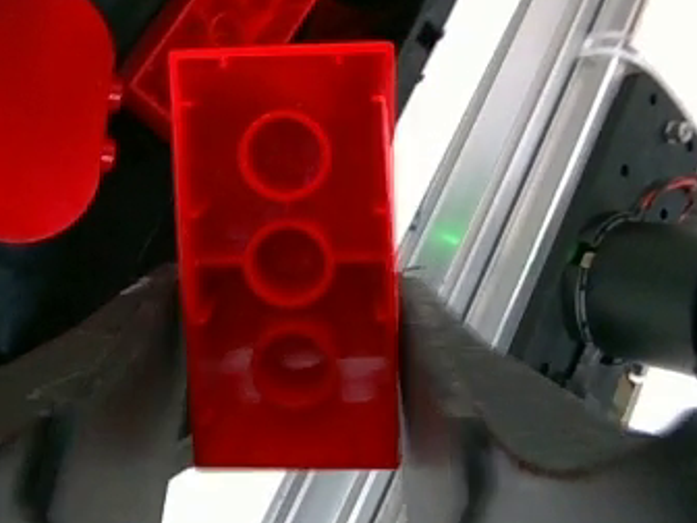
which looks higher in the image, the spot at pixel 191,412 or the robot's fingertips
the robot's fingertips
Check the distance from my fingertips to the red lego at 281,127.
4.3 centimetres
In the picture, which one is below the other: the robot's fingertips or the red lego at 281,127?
the robot's fingertips
